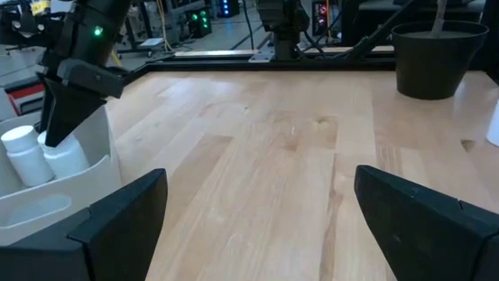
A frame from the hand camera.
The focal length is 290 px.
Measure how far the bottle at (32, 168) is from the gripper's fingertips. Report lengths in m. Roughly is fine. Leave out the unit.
0.37
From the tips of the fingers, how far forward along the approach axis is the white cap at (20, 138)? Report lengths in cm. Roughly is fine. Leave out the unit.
22
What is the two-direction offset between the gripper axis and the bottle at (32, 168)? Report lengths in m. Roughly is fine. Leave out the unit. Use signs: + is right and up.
-0.26, -0.12
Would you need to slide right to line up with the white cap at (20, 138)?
No.
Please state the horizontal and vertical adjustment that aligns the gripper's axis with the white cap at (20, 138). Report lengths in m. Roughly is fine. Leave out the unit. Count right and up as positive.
-0.27, -0.08
